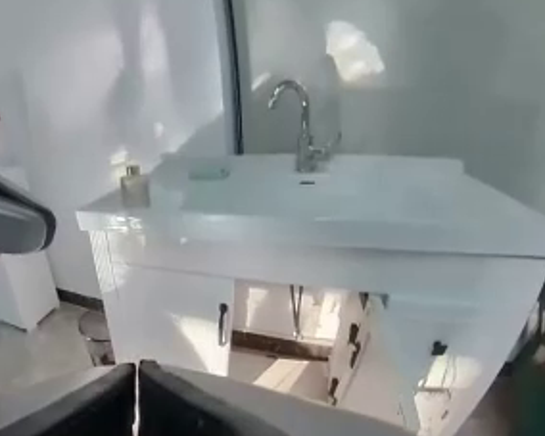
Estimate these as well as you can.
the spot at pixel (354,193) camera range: 71.2cm
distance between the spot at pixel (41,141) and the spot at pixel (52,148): 7.7cm
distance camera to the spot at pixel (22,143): 96.4cm
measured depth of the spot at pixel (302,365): 93.3cm
